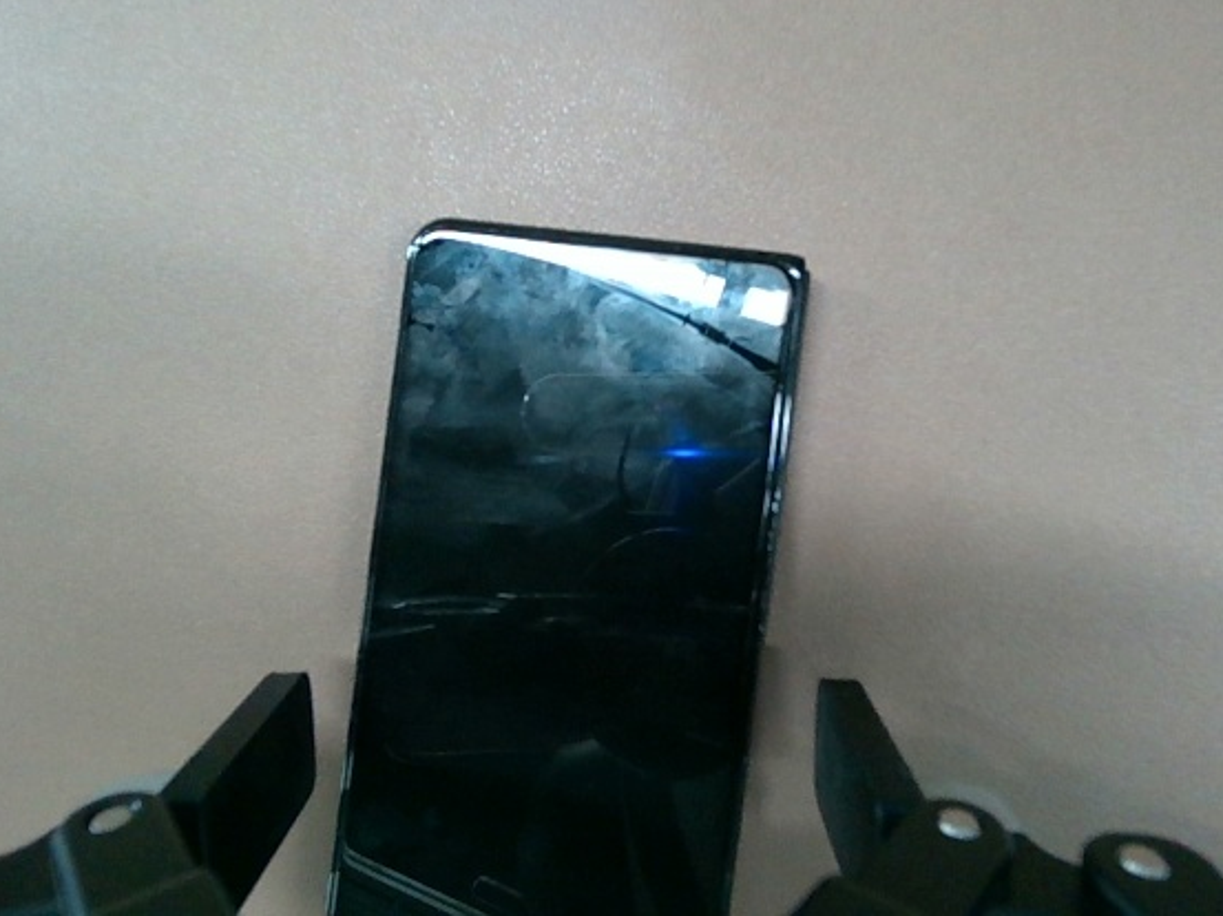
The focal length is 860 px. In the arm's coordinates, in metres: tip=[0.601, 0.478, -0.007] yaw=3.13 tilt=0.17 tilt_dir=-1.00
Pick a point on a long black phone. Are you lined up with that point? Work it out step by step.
Long black phone: at (571, 587)
Going straight down, the gripper lands at: (572, 700)
Gap right in the image ~ 0.002 m
Gap up in the image ~ 0.024 m
Image right, in the arm's axes = (cos(yaw), sin(yaw)) = (cos(3.13), sin(3.13)) = (-1.000, 0.012)
Image up, in the arm's axes = (-sin(yaw), cos(yaw)) = (-0.012, -1.000)
Move = gap right * image right + gap up * image up = 0.002 * (-1.000, 0.012) + 0.024 * (-0.012, -1.000) = (-0.002, -0.024) m
Goal = tip + move = (0.601, 0.478) + (-0.002, -0.024) = (0.599, 0.454) m
Distance to move = sqrt((-0.002)**2 + (-0.024)**2) = 0.024 m
Lined up (within 0.02 m)? 0.024 >= 0.02, so no
